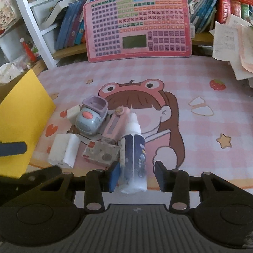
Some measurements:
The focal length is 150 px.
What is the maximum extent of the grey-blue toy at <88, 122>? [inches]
Approximately 2.6 in.
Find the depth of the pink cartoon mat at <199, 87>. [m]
Approximately 0.266 m.
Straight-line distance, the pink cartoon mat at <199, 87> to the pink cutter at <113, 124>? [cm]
Approximately 18.5 cm.
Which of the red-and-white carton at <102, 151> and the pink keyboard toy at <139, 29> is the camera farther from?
The pink keyboard toy.
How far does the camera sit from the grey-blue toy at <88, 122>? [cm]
Approximately 20.6 cm.
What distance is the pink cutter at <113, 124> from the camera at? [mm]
Approximately 225 mm.
